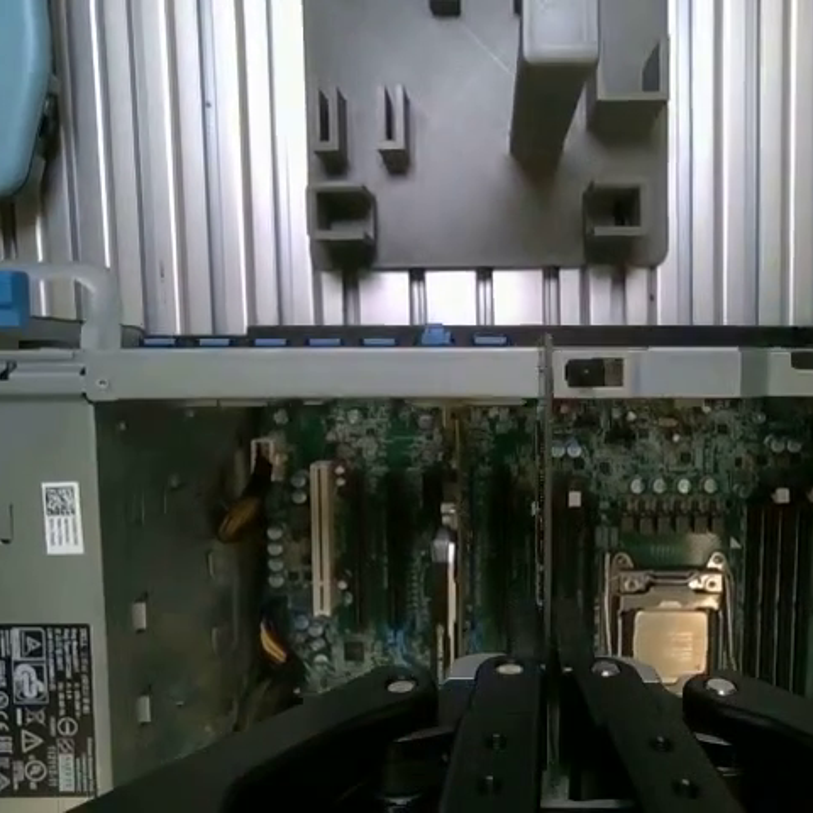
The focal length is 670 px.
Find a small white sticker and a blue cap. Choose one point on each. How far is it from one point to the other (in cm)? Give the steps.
Small white sticker: pixel (63, 517), depth: about 23.3 cm
Blue cap: pixel (5, 298), depth: about 23.0 cm
Offset in the image plane: about 7.9 cm
Depth offset = 23.3 - 23.0 = 0.3 cm
Distance = sqrt(offset in the image plane^2 + depth offset^2) = sqrt(7.9^2 + 0.3^2) = 7.9 cm
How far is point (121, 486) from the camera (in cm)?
24.7
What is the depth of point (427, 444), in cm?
37.9
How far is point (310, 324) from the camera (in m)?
0.391
